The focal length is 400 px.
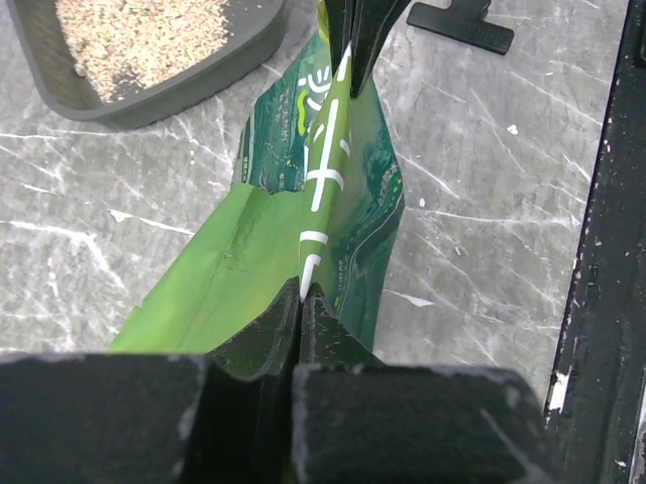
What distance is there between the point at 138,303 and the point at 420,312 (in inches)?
10.26

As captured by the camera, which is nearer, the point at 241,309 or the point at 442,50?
the point at 241,309

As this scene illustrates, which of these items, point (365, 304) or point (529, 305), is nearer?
point (365, 304)

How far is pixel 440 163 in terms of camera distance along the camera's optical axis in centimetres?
35.9

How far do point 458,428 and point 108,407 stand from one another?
2.8cm

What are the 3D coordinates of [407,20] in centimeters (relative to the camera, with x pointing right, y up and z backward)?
(8.5, 22.2, -38.8)

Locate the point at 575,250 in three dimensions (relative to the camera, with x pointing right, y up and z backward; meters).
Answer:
(0.213, -0.005, -0.329)

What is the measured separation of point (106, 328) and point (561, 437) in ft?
1.32

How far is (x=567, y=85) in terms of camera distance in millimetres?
357

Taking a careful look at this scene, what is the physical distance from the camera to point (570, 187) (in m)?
0.34

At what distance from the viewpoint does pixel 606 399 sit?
11.92 inches

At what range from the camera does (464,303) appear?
1.093 ft

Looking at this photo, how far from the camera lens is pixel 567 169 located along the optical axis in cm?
34.2

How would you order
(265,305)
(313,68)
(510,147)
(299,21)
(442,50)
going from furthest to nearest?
(299,21)
(442,50)
(510,147)
(313,68)
(265,305)

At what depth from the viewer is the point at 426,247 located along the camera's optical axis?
1.137ft

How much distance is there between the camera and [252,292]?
172mm

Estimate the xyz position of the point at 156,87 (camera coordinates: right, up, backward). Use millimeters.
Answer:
(-145, 139, -345)

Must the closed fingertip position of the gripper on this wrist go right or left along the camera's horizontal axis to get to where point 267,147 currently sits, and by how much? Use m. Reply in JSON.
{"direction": "left", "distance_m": 0.024}

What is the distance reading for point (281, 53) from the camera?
1.332 ft

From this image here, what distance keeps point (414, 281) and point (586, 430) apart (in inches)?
6.75

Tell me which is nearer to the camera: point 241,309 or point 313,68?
point 241,309

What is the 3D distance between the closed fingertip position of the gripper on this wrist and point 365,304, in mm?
65

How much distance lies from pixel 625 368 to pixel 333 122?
1.043ft

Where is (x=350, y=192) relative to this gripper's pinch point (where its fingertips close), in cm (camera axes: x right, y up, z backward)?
(1.8, 4.0, -1.9)

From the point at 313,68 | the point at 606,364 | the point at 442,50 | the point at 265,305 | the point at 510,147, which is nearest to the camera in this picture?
the point at 265,305

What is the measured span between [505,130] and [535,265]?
0.12 metres

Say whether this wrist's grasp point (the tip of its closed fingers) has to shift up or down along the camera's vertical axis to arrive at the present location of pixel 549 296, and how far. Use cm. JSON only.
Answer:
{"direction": "down", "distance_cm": 2.6}
